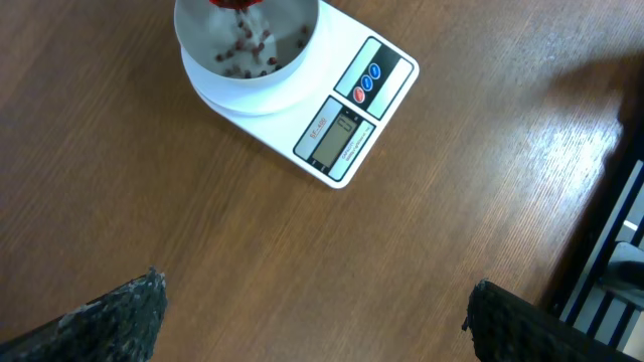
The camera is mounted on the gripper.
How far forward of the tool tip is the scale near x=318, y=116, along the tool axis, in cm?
That'd be 24.3 cm.
